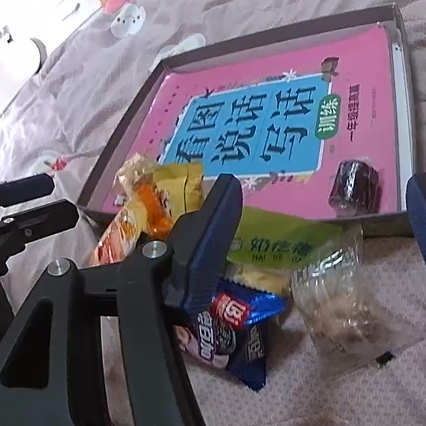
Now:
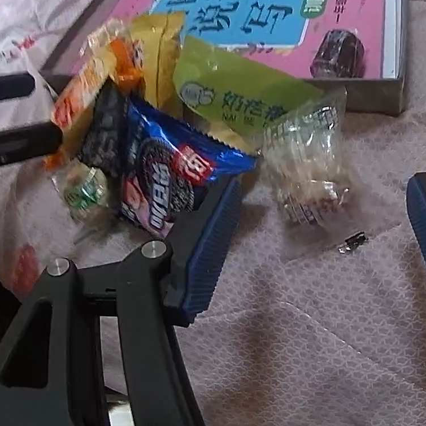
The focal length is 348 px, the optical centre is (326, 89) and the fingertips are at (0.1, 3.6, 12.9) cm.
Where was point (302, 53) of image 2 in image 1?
[321, 179]
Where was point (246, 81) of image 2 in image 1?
[270, 227]
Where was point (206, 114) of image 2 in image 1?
[237, 259]
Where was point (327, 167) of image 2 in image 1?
[349, 307]
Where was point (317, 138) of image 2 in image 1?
[338, 280]
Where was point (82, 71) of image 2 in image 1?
[117, 219]
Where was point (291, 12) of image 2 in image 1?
[307, 134]
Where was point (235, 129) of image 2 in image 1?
[265, 269]
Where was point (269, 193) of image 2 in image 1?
[304, 320]
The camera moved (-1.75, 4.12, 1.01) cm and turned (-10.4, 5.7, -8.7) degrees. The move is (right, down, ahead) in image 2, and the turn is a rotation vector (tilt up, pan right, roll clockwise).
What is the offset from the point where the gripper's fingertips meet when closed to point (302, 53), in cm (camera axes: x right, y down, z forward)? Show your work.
Match in image 1: (321, 179)
Lens distortion: small
Corrected for the turn = (321, 179) rotated by (10.4, -5.7, 8.7) degrees = (278, 110)
Disparity in y = 110 - 53 = 57 px
Pixels from centre = 110 - 89 = 21 px
Depth = (focal length · move down - pixels from centre · move ahead) / disparity = (348 · 4.12 - 21 · 1.01) / 57 = (1433.76 - 21.21) / 57 = 1412.55 / 57 = 24.8 cm
Right of the camera = (x - centre x) · depth / focal length = (302 - 326) · 24.8 / 348 = -1.7 cm
Down from the camera = (y - centre y) · depth / focal length = (53 - 89) · 24.8 / 348 = -2.6 cm
Offset = (right, down, depth) - fingertips = (-1.7, -2.6, 24.8) - (0.1, 3.6, 12.9) = (-1.8, -6.2, 11.9) cm
Would the fingertips close on that exact spot? no
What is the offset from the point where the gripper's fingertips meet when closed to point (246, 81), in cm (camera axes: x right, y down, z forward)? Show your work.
Match in image 1: (270, 227)
Lens distortion: too large to triangulate
Estimated depth ≈ 17.7 cm
Right of the camera ≈ -4.2 cm
Down from the camera ≈ -0.5 cm
Offset = (right, down, depth) - fingertips = (-4.2, -0.5, 17.7) - (0.1, 3.6, 12.9) = (-4.3, -4.1, 4.8) cm
Would the fingertips close on that exact spot? no
